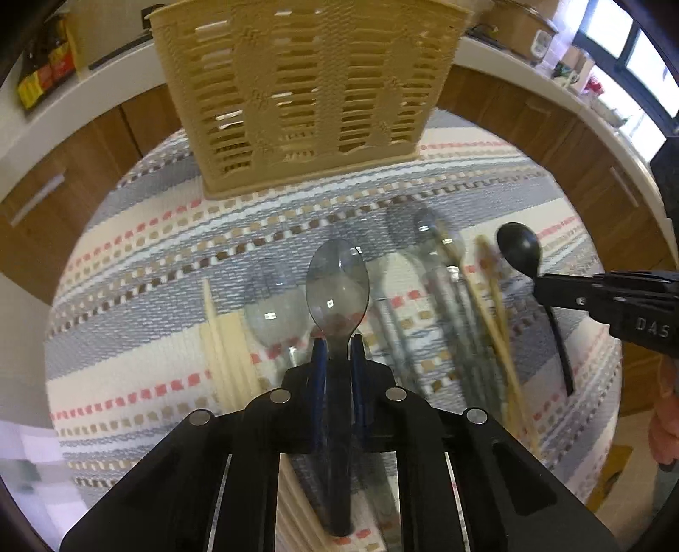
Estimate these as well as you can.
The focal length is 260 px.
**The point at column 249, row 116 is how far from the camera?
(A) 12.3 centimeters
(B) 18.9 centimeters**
(A) 12.3 centimeters

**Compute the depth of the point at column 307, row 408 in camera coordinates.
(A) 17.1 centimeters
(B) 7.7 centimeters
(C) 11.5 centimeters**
(B) 7.7 centimeters

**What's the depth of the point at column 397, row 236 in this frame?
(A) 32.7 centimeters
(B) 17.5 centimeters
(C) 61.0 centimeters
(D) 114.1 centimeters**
(B) 17.5 centimeters

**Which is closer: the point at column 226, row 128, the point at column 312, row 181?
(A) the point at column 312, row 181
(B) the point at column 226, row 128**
(B) the point at column 226, row 128

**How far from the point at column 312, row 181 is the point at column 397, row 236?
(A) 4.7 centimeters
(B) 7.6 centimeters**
(B) 7.6 centimeters

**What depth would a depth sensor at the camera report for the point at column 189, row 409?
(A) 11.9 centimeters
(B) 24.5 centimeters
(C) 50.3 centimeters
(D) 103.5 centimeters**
(A) 11.9 centimeters

